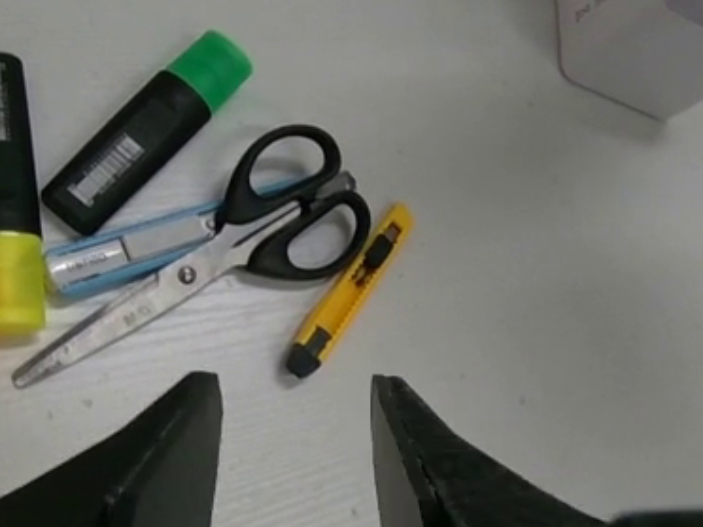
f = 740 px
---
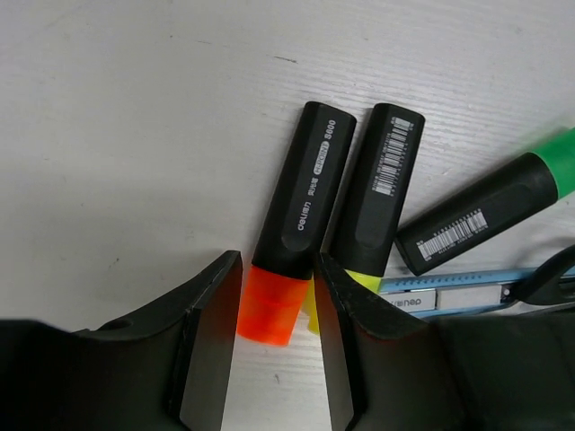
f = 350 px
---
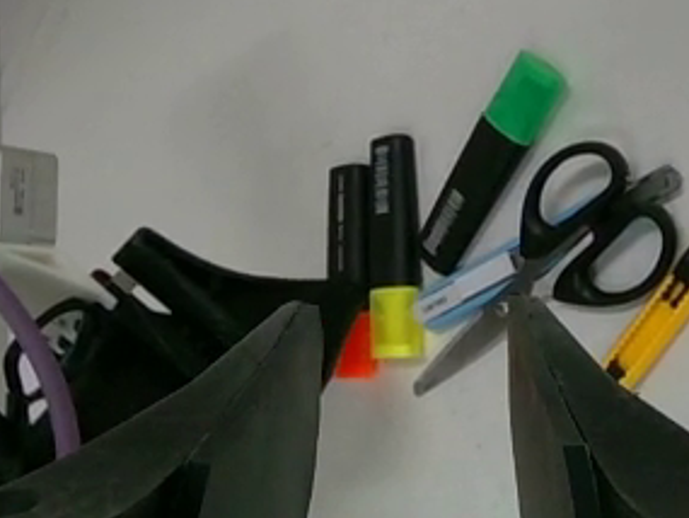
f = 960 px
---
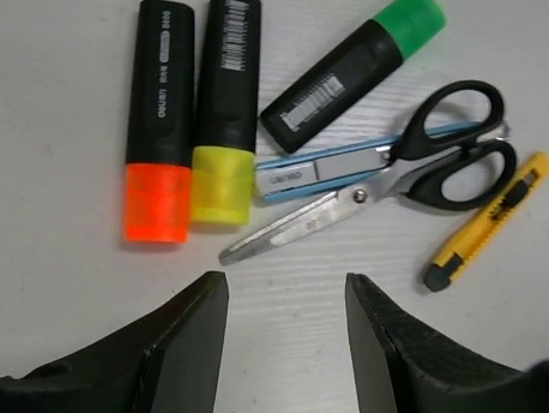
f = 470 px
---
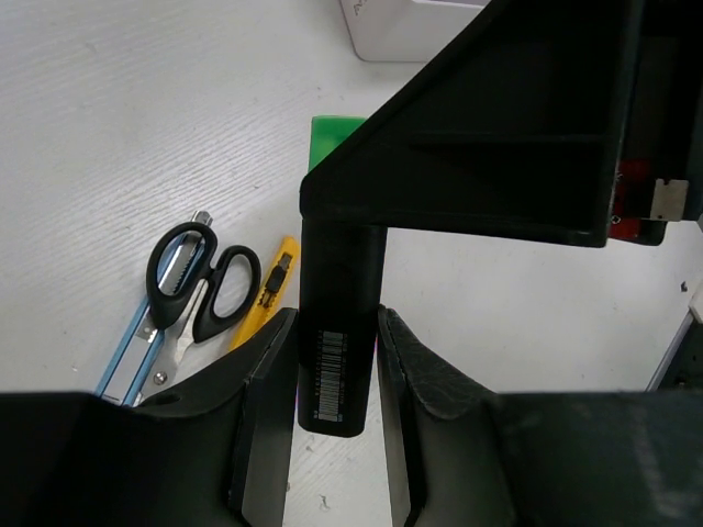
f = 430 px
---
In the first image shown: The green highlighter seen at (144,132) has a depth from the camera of 11.1 in.
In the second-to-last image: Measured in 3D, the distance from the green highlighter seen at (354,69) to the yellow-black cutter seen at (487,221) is 4.1 in.
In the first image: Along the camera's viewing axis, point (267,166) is 12.6 in out.
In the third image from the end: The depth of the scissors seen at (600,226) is 14.2 in.
